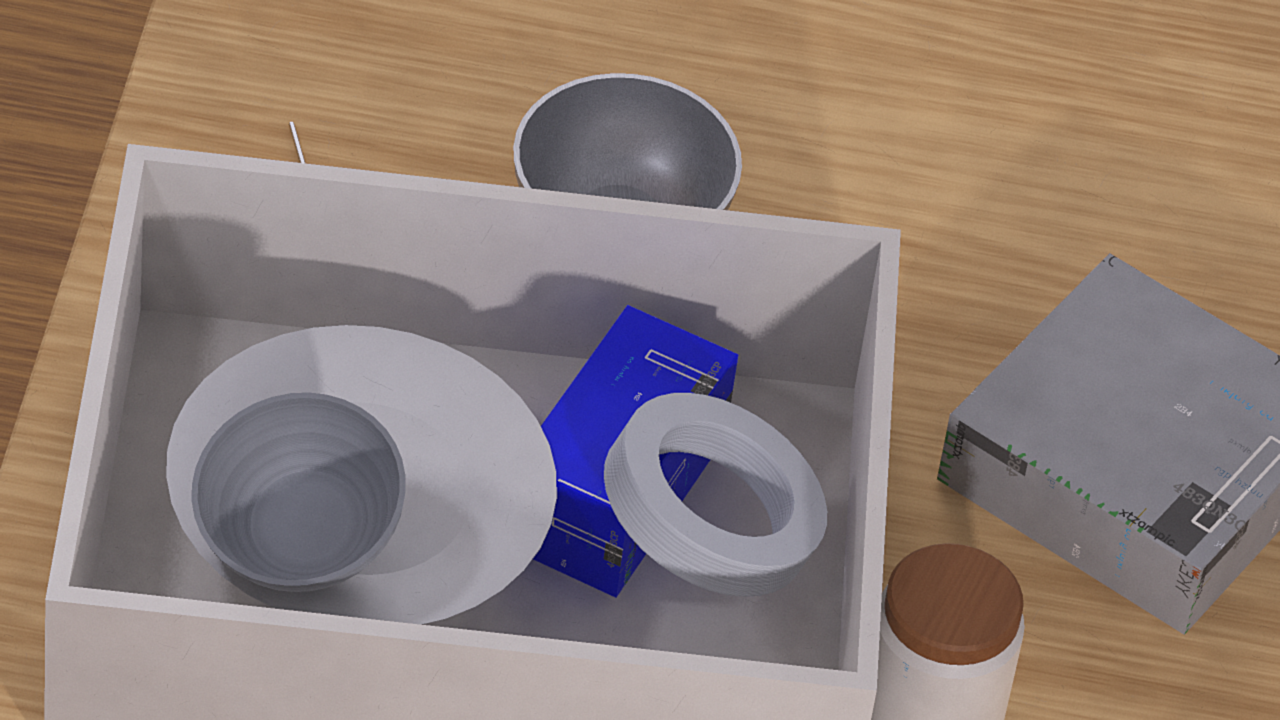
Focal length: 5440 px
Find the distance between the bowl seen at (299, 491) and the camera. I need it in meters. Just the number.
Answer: 2.70
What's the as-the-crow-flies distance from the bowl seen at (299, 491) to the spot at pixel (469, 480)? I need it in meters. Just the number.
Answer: 0.09
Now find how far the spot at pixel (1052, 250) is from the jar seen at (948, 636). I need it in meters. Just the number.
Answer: 0.37
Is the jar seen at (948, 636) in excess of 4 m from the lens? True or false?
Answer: false
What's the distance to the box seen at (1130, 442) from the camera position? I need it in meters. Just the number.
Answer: 2.81
